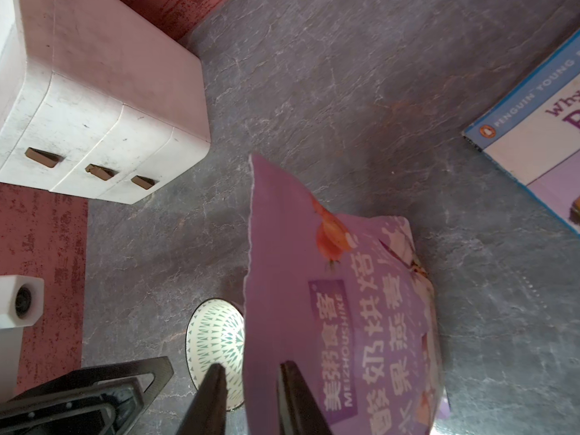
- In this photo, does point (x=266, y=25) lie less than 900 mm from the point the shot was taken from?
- Yes.
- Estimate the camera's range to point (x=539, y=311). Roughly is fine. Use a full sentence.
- From where the picture was taken, point (x=539, y=311) is about 246 mm away.
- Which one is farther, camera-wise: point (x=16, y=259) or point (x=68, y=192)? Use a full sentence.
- Of point (x=16, y=259) and point (x=68, y=192), the more distant from the viewpoint is point (x=16, y=259).
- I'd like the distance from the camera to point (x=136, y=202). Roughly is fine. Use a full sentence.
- The camera depth at point (x=136, y=202) is 557 mm.
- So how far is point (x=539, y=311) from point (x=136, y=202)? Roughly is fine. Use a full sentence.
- Measured in 3D, the distance from point (x=539, y=311) to point (x=136, y=202) is 611 mm.
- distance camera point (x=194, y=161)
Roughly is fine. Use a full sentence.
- Point (x=194, y=161) is at a depth of 461 mm.
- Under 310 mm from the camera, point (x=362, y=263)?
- Yes.
